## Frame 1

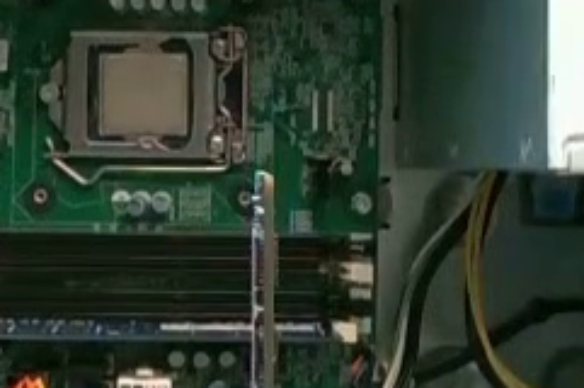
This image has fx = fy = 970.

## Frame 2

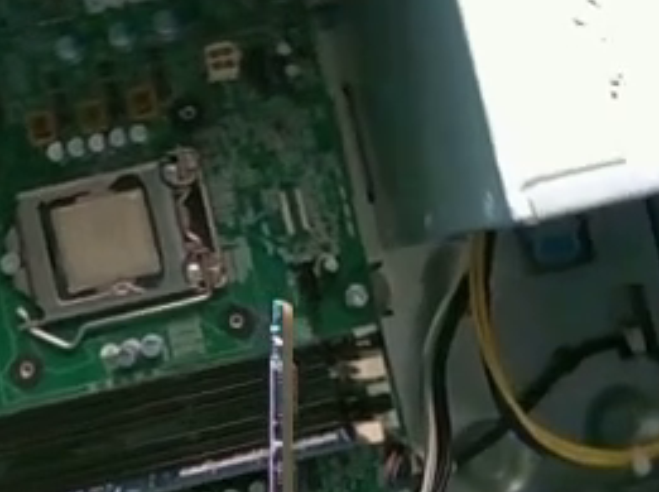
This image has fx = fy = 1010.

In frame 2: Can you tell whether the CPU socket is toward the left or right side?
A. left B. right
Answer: A
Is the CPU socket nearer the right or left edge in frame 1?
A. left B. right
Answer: A
